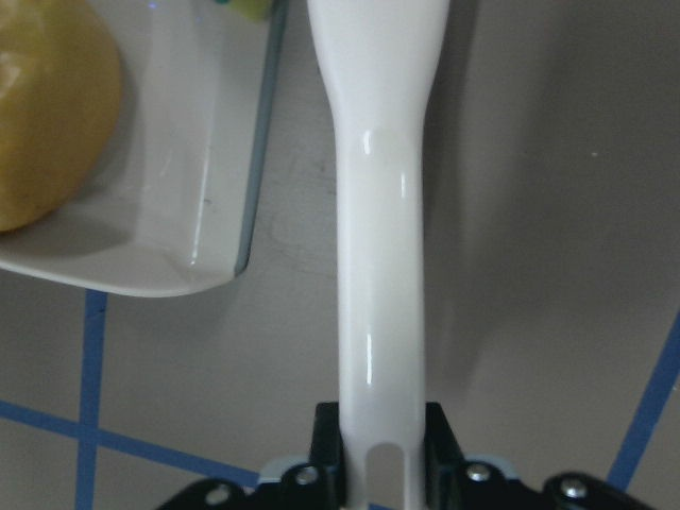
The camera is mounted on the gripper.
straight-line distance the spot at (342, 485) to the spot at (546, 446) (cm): 12.1
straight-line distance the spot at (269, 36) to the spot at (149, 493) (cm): 21.9
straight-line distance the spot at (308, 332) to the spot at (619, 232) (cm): 12.8
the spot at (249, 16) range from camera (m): 0.178
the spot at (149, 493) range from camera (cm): 24.2
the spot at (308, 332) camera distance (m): 0.209
